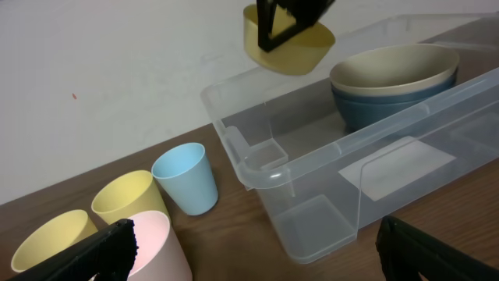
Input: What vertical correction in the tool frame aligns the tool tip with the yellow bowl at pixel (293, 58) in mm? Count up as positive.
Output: 35
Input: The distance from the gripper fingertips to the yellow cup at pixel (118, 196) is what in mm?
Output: 308
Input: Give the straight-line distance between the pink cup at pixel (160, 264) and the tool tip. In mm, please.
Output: 162
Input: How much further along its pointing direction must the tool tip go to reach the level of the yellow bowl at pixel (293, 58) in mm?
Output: 193
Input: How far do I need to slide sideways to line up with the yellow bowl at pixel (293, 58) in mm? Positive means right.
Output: 42
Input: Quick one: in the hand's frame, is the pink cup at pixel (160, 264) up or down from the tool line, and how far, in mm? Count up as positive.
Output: -119
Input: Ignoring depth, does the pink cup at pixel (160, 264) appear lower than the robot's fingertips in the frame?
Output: yes
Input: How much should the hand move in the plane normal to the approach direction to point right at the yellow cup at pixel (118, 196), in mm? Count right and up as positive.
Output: -180, -145
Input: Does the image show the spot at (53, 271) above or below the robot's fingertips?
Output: below
